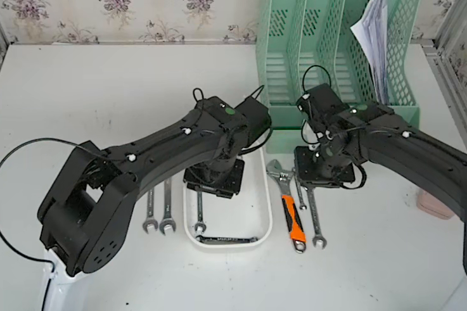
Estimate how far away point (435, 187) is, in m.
0.542
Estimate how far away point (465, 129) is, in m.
1.090
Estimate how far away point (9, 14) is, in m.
1.191
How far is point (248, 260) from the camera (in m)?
0.874
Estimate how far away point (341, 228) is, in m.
0.904
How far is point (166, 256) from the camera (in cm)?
90.3
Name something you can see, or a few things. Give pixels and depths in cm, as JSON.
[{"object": "silver open end wrench", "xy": [319, 238], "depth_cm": 89.3}, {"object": "silver wrench at tray bottom", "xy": [205, 239], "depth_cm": 89.2}, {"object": "white papers in organizer", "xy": [371, 27], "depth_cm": 88.3}]
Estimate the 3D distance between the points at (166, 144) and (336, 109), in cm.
29.6
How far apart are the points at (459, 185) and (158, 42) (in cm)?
89.8
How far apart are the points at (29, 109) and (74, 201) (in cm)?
61.5
